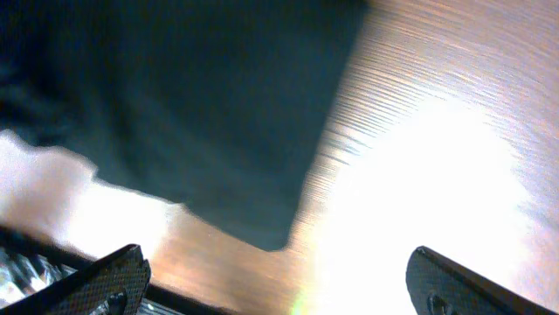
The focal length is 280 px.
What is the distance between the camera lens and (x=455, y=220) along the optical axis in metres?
0.20

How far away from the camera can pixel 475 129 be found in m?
0.16

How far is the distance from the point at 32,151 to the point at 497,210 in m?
0.42

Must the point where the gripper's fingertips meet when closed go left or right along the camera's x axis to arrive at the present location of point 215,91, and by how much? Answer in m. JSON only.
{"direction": "left", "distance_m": 0.039}

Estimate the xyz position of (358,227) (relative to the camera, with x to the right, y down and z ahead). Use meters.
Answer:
(0.068, 0.058, 0.235)

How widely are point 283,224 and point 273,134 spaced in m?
0.09

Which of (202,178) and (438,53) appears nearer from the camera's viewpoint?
(438,53)

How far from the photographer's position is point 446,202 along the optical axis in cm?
19.8

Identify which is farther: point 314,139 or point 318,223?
point 318,223

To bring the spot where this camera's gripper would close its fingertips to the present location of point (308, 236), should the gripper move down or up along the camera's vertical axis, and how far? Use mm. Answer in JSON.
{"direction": "down", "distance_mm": 38}

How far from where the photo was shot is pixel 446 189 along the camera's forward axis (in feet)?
0.63

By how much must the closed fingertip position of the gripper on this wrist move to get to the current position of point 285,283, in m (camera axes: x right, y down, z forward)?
(0.009, 0.106, 0.219)

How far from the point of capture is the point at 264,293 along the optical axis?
341mm

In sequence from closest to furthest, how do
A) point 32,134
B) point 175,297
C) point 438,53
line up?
point 438,53 < point 32,134 < point 175,297

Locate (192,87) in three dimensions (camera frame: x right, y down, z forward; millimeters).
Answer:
(-55, -45, 184)

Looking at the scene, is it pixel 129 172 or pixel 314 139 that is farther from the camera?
pixel 129 172

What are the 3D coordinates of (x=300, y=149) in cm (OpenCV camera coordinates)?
(1.7, -0.5, 19.9)

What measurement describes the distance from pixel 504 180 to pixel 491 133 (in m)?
0.04

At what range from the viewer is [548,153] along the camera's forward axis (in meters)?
0.16

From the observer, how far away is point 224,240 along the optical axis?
296 mm

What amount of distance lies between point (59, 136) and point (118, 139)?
55 mm

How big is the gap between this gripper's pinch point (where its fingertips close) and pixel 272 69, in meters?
0.11

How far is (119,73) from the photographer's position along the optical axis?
0.19 metres

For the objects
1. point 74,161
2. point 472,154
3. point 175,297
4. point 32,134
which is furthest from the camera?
point 175,297

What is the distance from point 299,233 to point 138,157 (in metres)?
0.15

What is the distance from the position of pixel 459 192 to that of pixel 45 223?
1.609ft

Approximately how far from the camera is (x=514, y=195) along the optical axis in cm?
18.2
